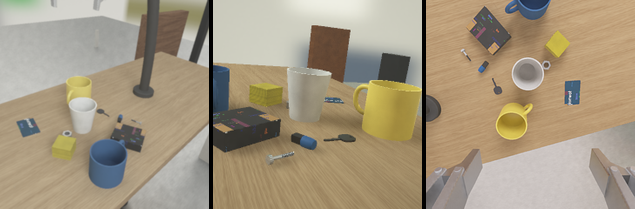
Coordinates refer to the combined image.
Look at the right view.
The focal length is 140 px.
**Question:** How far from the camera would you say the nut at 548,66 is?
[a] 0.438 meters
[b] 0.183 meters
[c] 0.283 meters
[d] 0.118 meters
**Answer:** [a] 0.438 meters

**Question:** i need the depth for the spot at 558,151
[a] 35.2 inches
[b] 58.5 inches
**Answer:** [b] 58.5 inches

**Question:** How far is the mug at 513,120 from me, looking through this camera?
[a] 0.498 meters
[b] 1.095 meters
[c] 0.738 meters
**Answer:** [a] 0.498 meters

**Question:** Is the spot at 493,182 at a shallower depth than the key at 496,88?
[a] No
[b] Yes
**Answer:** [a] No

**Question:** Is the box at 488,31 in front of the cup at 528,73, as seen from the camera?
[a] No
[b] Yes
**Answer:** [b] Yes

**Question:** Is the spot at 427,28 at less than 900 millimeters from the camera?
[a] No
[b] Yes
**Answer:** [b] Yes

